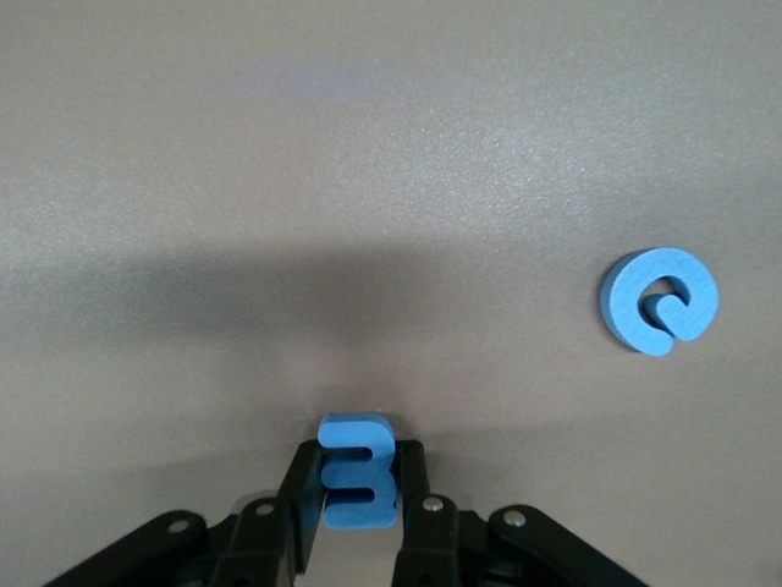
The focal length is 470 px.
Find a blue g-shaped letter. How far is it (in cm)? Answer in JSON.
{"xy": [682, 314], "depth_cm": 14.1}
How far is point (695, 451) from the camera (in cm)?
15.4
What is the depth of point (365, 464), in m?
0.147
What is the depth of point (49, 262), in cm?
14.8
